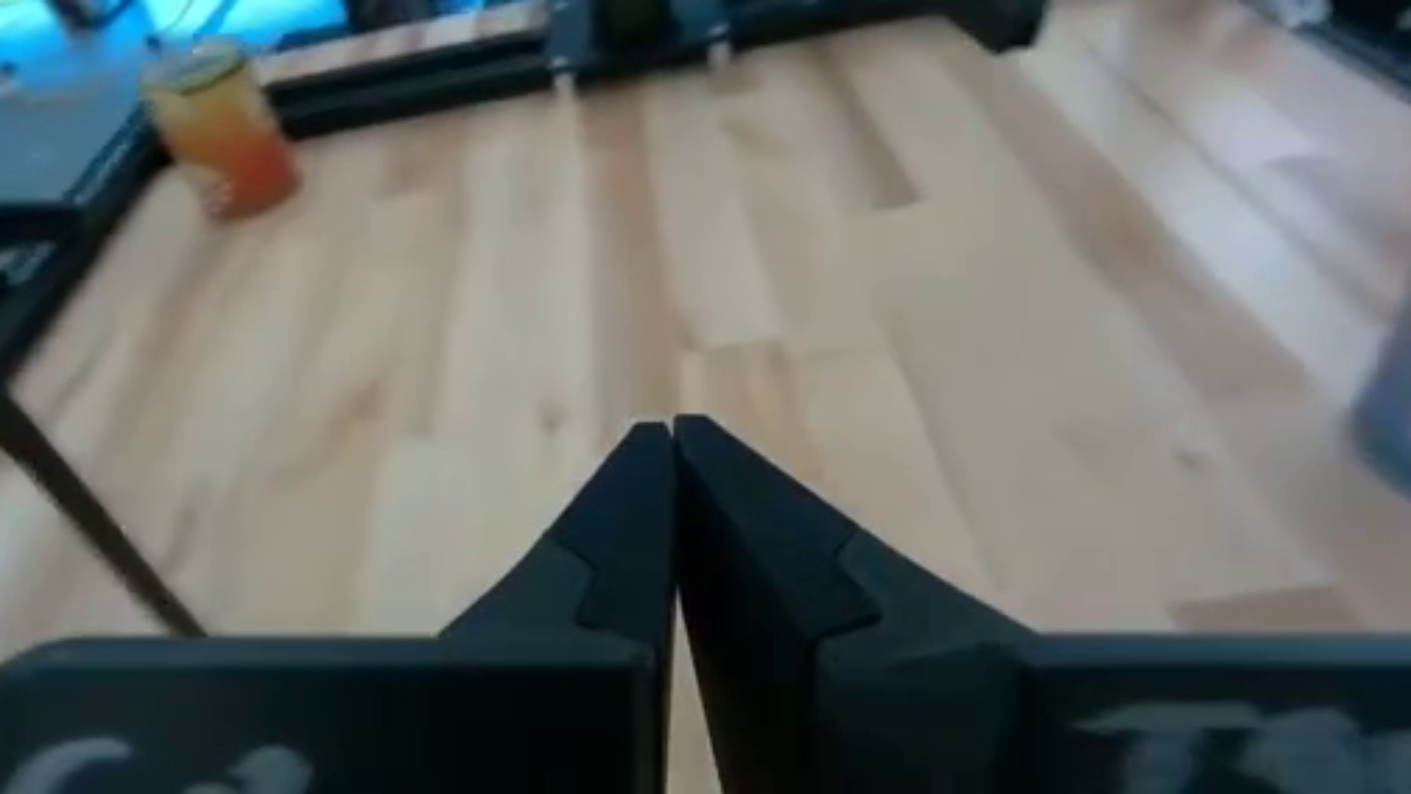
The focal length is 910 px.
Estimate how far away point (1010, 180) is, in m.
0.45
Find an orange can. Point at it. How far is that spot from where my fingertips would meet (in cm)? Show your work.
Where the fingertips would meet: at (665, 459), depth ≈ 11.0 cm
Orange can: at (216, 121), depth ≈ 53.8 cm
Forward = object depth - fingertip depth = 53.8 - 11.0 = 42.8 cm
Right of the fingertips ≈ -22.8 cm
Down from the fingertips ≈ -12.6 cm
Total distance = sqrt(forward^2 + right^2 + down^2) = sqrt(42.8^2 + (-22.8)^2 + (-12.6)^2) = 50.1 cm
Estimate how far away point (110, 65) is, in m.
3.45
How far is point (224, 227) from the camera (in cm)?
57.6
